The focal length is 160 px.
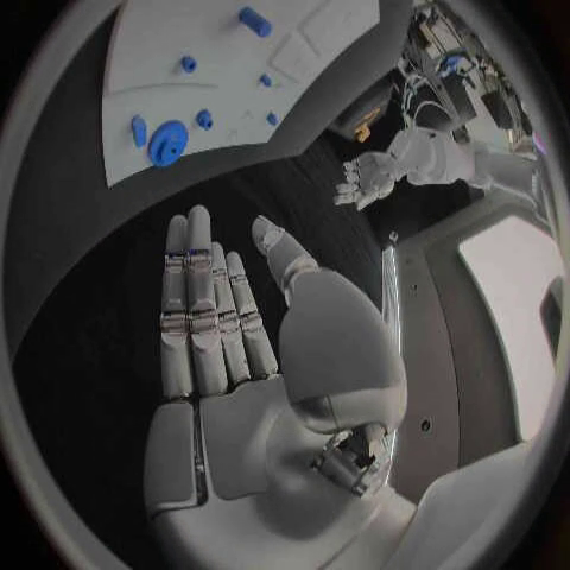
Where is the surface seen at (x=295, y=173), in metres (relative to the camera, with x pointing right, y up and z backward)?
(0.121, 0.754, -1.230)

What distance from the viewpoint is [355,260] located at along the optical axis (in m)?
1.597

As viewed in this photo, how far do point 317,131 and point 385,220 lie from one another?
2472mm

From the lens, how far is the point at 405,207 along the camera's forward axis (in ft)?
6.868

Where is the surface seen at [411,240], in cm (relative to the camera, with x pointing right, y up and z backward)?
(216.4, 59.0, -208.5)

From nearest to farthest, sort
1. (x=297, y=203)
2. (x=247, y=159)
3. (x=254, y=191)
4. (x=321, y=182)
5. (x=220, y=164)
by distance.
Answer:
(x=220, y=164)
(x=247, y=159)
(x=254, y=191)
(x=297, y=203)
(x=321, y=182)

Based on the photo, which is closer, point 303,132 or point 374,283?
point 303,132

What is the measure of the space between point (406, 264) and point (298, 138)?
86.31 inches

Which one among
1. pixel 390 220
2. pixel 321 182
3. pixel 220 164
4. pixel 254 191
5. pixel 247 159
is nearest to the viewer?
pixel 220 164

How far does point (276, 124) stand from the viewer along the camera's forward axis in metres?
0.288

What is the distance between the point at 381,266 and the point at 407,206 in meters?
0.987

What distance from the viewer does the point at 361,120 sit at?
1168 millimetres

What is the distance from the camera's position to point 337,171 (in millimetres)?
2147

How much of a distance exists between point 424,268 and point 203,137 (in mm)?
2346

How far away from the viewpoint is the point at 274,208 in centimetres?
94.1

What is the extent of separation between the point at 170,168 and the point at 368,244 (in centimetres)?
243.3

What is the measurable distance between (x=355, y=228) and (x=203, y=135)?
2039 millimetres

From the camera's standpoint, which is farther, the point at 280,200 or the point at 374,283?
the point at 374,283

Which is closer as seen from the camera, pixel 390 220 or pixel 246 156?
pixel 246 156

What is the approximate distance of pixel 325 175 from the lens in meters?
1.727

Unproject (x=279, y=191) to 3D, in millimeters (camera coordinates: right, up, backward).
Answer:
(-7, 506, -1015)

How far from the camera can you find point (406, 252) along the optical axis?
2.016 m

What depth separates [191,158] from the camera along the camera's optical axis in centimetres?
23.4
